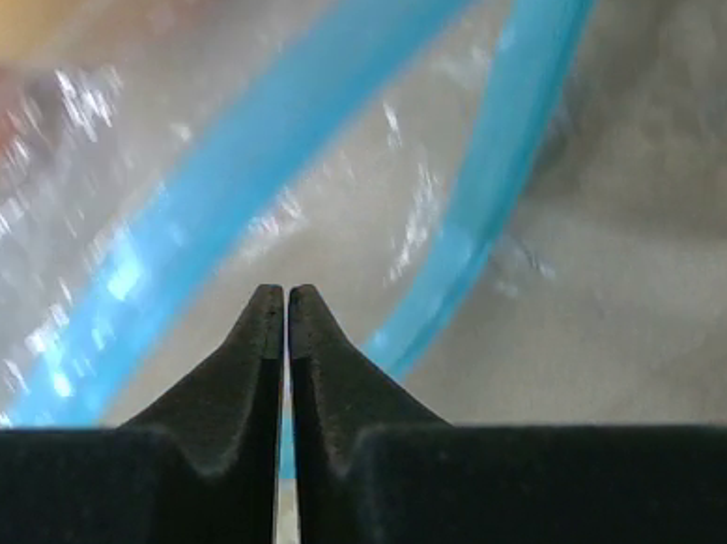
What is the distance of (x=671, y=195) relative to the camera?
0.153 meters

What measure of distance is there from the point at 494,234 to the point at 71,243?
0.139 m

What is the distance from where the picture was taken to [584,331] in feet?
0.582

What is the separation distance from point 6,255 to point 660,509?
245 mm

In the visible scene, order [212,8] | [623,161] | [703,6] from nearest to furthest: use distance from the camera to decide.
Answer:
[703,6] < [623,161] < [212,8]

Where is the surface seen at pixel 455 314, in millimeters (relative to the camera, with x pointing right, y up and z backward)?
(23, -11, -193)

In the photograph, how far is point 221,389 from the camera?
0.298ft

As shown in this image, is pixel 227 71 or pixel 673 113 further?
pixel 227 71

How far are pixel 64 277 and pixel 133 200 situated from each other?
4.3 cm

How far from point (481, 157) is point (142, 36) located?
0.301ft

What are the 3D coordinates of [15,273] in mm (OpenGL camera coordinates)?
(-119, -1, -241)

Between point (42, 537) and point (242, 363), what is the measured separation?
0.226 feet

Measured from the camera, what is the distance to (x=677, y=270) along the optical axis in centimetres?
15.9

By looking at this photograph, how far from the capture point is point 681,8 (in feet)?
0.443

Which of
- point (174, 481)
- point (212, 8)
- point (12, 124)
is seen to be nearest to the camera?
point (174, 481)

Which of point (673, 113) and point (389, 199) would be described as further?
point (389, 199)

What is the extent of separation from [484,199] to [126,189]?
112 millimetres

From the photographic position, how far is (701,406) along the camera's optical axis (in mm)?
172

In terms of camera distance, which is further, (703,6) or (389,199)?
(389,199)

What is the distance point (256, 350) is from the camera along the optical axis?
0.105 m

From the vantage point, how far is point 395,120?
174 mm

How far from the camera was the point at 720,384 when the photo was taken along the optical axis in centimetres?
16.7

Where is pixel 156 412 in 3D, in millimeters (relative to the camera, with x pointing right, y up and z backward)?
(-24, -16, -84)
